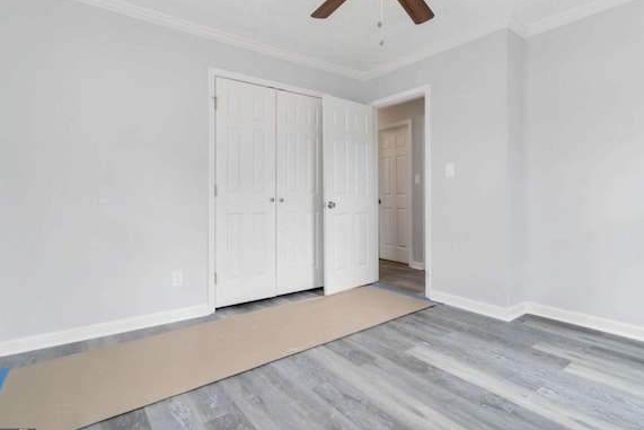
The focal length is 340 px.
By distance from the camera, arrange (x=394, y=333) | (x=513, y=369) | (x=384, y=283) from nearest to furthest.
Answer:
1. (x=513, y=369)
2. (x=394, y=333)
3. (x=384, y=283)

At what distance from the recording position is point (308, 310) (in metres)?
3.02

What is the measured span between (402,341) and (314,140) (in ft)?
7.13

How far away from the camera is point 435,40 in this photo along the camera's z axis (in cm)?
307

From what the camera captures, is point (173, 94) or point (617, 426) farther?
point (173, 94)

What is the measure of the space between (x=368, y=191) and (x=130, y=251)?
2408 millimetres

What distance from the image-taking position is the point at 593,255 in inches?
101

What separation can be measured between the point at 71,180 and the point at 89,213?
0.26 metres

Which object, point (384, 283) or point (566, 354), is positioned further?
point (384, 283)

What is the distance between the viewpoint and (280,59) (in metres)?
3.33

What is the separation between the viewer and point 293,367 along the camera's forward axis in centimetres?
203

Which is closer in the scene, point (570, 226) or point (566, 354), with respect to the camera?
point (566, 354)

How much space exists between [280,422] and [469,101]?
111 inches

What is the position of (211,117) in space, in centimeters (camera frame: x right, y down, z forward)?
(-95, -84, 293)

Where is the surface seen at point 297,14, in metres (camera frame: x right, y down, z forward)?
(-0.19, -1.57, 2.65)

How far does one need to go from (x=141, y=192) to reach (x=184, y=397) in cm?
157

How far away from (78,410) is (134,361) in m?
0.49

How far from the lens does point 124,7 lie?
251 cm

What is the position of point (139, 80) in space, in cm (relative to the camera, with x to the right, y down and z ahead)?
(-139, -103, 260)

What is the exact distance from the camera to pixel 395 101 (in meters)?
3.66

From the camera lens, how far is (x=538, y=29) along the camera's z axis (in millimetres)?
2783

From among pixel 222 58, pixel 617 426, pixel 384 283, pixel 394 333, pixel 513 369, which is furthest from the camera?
pixel 384 283

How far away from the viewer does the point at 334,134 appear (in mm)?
3494
